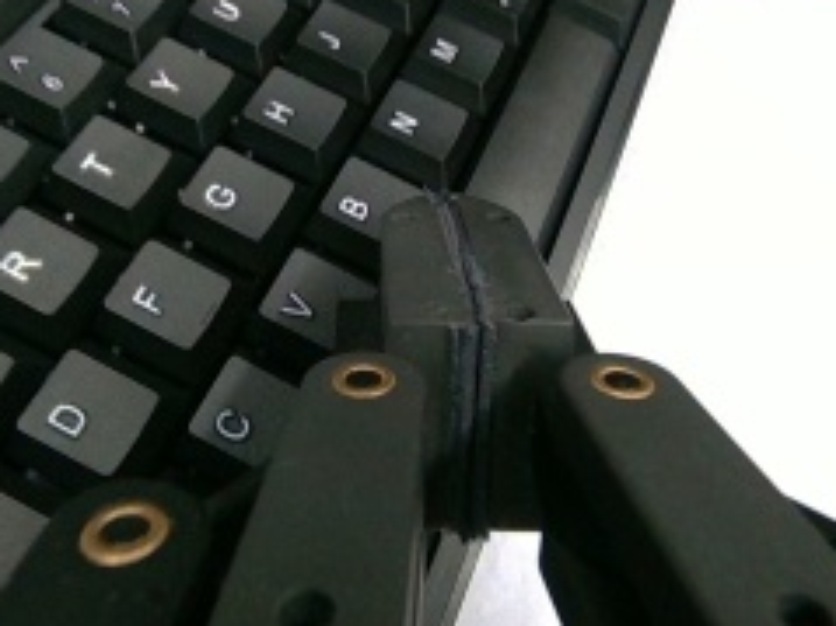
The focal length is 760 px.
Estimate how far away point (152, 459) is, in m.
0.101
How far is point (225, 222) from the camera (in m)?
0.116
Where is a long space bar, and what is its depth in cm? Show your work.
Pixel: (529, 166)
Edge pixels: (503, 108), (586, 146)
Size in pixels = sqrt((586 - 503)**2 + (146 - 108)**2) = 91 px
Actual size ~ 1.7 cm
Distance from the camera = focal length * actual size / size in pixels = 760 * 1.7 / 91 = 14.2 cm
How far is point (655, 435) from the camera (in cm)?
6.1
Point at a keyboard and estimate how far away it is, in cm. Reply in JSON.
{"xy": [8, 239], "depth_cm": 10.9}
